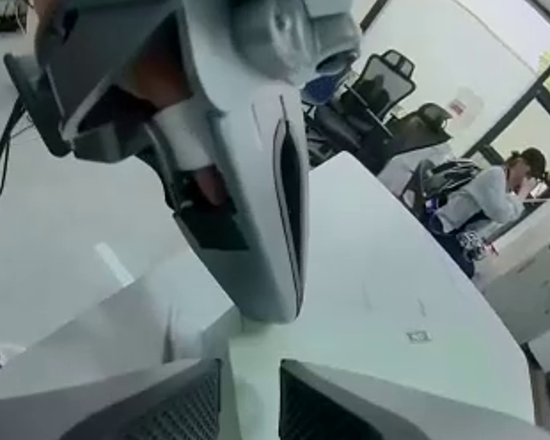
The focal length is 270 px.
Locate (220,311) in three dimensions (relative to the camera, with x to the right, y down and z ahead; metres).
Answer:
(-0.039, 0.067, 0.188)

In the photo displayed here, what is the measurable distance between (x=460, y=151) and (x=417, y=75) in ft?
2.954

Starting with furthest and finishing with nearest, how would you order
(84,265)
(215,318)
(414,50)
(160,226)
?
(414,50) → (160,226) → (84,265) → (215,318)

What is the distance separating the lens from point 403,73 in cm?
227.1

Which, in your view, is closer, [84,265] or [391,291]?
[391,291]

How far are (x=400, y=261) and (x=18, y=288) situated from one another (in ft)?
2.879

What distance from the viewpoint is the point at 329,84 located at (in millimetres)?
2085

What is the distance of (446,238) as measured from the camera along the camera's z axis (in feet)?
4.913

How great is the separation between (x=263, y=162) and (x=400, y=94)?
2798mm

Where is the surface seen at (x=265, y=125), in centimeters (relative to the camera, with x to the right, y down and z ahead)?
(-0.4, -3.9, 10.7)

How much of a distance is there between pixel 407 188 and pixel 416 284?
1635mm

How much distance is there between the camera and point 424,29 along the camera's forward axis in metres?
2.263

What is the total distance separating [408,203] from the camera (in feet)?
5.832

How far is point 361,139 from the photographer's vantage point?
188.4 centimetres

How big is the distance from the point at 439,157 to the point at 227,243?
2.630m

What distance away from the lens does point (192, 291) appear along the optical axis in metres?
0.185

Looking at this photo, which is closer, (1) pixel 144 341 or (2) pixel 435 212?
(1) pixel 144 341

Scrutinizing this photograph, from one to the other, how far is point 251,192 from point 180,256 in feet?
0.398

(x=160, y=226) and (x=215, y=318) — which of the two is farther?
(x=160, y=226)

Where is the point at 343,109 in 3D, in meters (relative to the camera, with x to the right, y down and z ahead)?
(0.583, -0.932, 2.172)

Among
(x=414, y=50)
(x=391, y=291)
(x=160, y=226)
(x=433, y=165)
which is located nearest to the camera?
(x=391, y=291)

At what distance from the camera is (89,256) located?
698mm

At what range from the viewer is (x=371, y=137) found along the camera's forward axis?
1.769 meters
